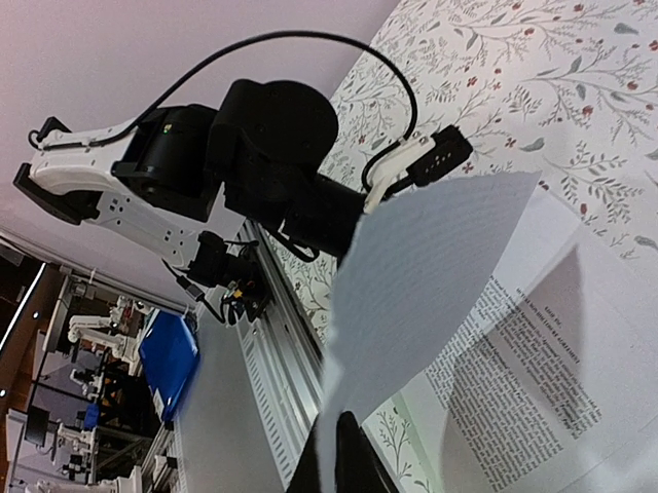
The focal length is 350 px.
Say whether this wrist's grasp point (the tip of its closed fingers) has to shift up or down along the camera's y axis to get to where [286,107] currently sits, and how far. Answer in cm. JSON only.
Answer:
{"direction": "up", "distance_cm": 13.1}

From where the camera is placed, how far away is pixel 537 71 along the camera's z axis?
0.307 m

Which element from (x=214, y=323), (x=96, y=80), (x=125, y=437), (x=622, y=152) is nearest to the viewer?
(x=622, y=152)

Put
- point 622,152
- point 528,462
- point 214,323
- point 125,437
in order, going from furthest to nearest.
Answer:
point 125,437 → point 214,323 → point 622,152 → point 528,462

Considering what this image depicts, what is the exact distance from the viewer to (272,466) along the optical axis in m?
0.397

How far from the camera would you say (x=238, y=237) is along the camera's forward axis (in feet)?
2.771

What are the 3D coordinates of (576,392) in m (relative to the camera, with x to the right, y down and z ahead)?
(0.166, 0.100, 0.183)

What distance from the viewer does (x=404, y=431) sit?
0.282 meters

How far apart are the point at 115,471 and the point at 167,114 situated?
3553 millimetres

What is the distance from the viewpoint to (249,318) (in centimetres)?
59.4

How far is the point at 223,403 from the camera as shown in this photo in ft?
1.874

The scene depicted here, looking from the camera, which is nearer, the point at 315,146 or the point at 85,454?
the point at 315,146

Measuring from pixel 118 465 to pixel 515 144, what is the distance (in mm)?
3720

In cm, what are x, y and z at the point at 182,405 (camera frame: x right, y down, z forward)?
(-35.9, 38.9, 74.0)

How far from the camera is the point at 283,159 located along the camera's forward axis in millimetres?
180

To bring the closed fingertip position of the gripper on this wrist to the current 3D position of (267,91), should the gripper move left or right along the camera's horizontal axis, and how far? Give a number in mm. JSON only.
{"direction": "left", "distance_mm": 37}

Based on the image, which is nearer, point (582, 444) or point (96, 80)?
point (582, 444)

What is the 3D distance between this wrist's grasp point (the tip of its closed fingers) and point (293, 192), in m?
0.150

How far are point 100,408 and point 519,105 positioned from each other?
4134mm

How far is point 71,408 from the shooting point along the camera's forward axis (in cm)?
287.3

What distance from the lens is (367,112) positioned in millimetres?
571

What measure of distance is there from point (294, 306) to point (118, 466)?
3351 millimetres

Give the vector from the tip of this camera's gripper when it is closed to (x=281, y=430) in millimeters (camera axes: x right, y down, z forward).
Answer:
(-66, 191, 321)

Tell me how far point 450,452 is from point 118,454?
360.0 centimetres

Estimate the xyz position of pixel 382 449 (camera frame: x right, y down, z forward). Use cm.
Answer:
(4.9, 19.3, 29.0)

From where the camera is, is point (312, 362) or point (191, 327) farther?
point (191, 327)

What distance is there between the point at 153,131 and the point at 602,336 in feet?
1.191
